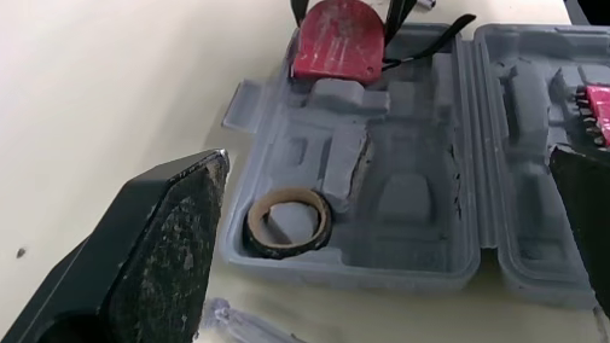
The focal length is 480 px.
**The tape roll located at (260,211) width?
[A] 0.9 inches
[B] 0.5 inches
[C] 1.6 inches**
[C] 1.6 inches

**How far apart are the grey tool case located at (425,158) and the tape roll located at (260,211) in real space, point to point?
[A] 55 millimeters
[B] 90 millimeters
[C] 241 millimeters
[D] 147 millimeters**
[B] 90 millimeters

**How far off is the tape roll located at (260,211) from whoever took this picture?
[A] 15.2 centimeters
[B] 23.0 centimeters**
[B] 23.0 centimeters

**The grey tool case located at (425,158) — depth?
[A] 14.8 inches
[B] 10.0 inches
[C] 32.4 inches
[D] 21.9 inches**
[B] 10.0 inches

